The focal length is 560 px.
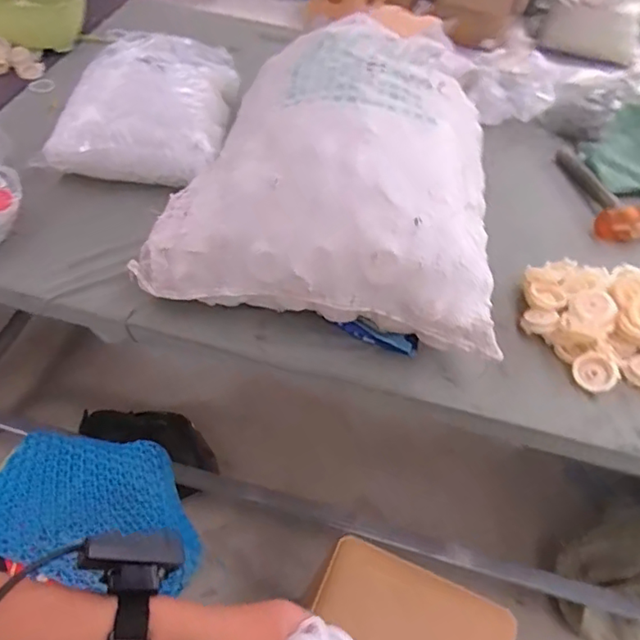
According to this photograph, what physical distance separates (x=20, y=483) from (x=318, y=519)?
2.261 ft

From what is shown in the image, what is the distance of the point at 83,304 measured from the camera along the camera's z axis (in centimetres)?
86.4

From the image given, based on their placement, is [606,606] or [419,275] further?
[606,606]

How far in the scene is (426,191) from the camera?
0.78m

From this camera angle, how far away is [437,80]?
94.5 cm

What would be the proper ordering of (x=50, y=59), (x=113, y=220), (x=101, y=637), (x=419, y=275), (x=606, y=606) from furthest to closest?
1. (x=50, y=59)
2. (x=606, y=606)
3. (x=113, y=220)
4. (x=419, y=275)
5. (x=101, y=637)

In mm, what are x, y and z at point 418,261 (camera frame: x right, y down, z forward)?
(121, -73, 751)

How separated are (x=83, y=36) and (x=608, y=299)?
1.36 meters

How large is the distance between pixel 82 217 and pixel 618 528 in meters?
1.35

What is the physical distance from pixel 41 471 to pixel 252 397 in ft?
2.10

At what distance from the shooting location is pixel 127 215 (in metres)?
1.00

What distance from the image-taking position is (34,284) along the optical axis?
2.760 feet

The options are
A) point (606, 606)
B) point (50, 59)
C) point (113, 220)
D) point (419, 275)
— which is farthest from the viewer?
point (50, 59)

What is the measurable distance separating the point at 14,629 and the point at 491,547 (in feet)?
4.54

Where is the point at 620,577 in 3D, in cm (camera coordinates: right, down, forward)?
(65.6, 57.2, 130.8)

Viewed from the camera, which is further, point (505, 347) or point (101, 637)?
point (505, 347)

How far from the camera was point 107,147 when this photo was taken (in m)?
0.97

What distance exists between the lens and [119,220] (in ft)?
3.22

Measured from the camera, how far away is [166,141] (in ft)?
3.36

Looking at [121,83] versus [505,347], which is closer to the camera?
[505,347]

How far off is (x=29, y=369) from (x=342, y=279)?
3.370 feet

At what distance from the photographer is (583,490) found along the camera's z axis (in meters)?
1.43

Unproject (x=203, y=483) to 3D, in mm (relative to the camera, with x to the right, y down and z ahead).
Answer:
(-270, 375, 1250)
